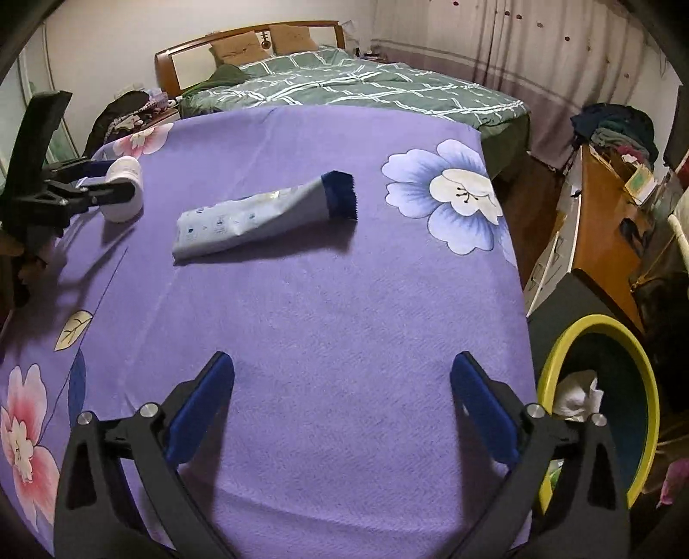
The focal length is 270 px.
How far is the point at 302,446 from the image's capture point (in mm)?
94

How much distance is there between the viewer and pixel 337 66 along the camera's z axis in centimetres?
149.2

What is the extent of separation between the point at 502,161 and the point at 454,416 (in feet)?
5.060

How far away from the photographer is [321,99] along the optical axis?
2.752 feet

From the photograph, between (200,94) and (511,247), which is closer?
(511,247)

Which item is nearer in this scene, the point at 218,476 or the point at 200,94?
the point at 218,476

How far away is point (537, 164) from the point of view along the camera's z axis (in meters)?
1.912

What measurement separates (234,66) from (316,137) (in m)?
1.953

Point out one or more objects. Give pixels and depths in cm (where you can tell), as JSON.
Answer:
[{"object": "yellow-rimmed bin", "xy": [603, 409]}, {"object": "wooden desk", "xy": [612, 215]}, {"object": "green bed", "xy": [353, 86], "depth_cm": 101.8}]

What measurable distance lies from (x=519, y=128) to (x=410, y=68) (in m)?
1.027

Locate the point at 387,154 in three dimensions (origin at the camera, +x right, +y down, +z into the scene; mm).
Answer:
(42, -114, 214)

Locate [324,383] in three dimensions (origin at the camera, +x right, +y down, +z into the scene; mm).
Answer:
(-7, 45, 111)

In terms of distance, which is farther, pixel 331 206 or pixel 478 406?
pixel 331 206

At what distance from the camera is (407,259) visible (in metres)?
0.151

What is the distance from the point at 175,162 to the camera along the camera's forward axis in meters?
0.244

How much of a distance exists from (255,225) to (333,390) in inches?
4.01

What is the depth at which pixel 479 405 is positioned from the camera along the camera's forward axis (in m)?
0.079

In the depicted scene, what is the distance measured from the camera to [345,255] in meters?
0.153
